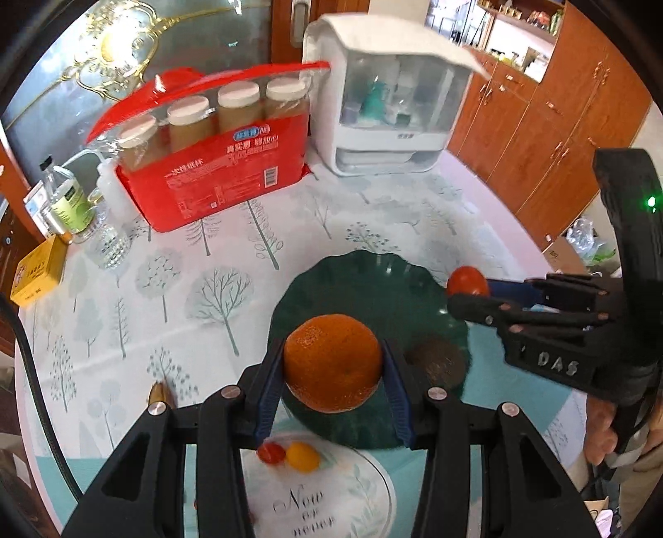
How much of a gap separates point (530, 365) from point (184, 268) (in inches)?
15.26

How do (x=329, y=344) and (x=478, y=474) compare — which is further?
(x=478, y=474)

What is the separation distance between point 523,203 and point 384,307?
1784mm

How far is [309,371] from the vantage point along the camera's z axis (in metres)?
0.097

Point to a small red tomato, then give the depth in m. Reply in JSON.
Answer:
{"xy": [271, 453], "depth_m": 0.208}

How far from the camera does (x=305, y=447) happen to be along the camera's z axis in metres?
0.214

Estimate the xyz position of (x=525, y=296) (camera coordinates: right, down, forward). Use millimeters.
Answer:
(139, 12, 143)

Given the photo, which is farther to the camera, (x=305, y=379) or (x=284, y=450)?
(x=284, y=450)

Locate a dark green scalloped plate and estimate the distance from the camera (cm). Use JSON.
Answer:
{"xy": [373, 286], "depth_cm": 32.5}

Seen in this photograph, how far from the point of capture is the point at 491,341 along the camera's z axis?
312mm

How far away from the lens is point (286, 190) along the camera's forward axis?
41.7 centimetres

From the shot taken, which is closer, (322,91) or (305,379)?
(305,379)

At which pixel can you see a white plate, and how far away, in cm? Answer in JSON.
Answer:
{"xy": [352, 497], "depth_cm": 20.4}

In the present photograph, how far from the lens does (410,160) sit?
46.6 cm

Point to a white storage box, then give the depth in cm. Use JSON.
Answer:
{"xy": [385, 112], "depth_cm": 35.1}

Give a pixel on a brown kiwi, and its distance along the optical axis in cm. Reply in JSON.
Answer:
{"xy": [435, 360], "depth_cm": 23.8}

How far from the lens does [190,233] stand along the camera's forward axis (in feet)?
1.166

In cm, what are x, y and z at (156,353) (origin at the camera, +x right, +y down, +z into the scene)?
(-22.2, 9.4, 26.0)

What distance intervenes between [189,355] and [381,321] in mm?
240

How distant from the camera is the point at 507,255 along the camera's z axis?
1.310 ft

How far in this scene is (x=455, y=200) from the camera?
45.3cm

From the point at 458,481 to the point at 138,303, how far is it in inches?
15.54

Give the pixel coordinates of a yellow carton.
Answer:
[37, 273]
